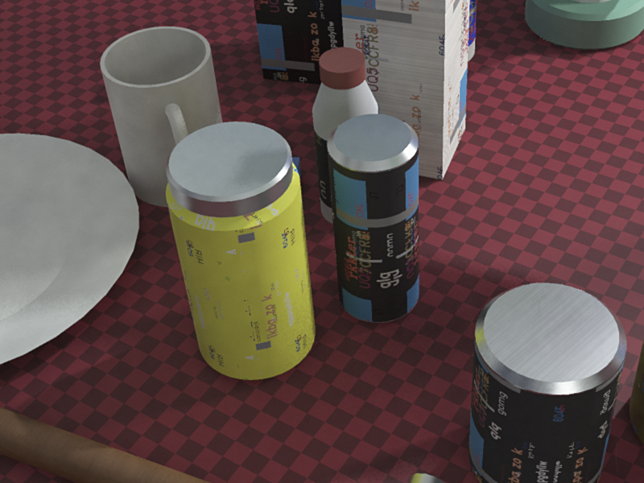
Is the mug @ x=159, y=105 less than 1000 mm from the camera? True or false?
True.
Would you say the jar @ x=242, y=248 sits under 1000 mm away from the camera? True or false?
True.
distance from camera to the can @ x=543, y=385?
490 mm.
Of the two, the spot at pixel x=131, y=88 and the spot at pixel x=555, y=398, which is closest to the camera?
The spot at pixel x=555, y=398.
